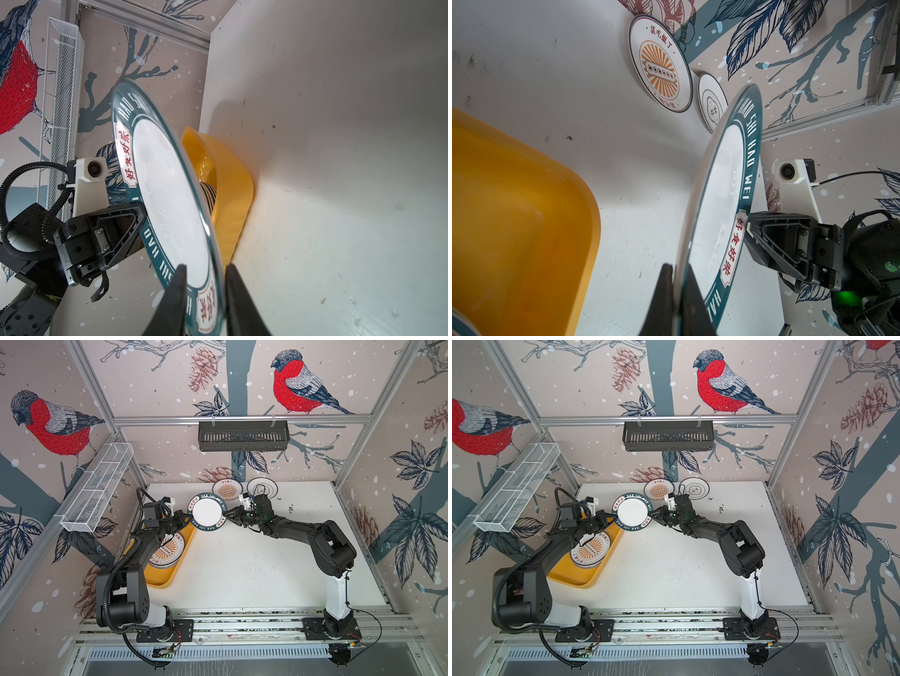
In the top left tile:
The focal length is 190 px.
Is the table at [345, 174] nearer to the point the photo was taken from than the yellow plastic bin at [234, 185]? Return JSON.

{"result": true}

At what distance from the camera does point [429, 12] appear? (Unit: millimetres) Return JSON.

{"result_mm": 144}

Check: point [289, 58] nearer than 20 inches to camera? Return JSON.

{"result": true}

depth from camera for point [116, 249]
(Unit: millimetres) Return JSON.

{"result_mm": 211}

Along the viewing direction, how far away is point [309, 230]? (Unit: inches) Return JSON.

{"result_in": 8.3}

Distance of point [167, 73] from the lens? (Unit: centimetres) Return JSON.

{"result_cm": 55.5}

